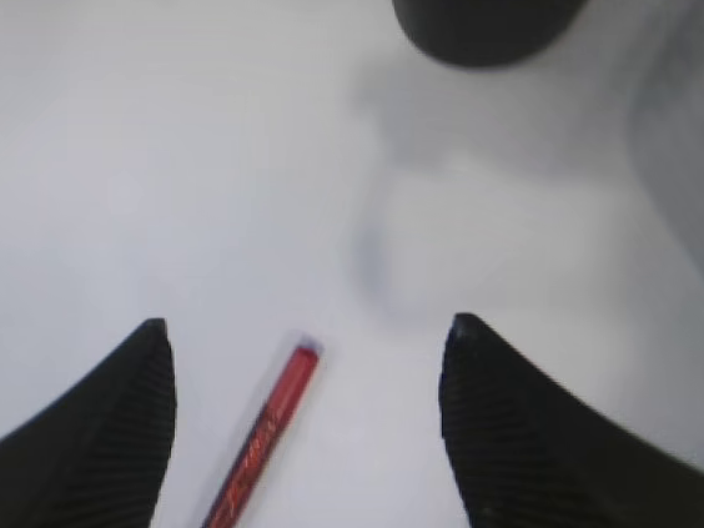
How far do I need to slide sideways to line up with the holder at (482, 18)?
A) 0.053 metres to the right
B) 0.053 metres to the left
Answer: A
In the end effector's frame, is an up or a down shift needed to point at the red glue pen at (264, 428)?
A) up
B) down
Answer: B
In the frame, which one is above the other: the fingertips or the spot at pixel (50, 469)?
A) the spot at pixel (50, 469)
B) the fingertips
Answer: B
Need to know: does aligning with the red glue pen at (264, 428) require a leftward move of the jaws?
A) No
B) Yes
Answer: B
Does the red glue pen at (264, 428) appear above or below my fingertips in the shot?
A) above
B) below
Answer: B
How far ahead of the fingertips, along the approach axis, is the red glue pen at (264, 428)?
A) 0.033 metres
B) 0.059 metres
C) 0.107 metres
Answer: C
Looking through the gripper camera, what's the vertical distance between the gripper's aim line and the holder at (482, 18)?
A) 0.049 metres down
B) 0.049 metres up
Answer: B
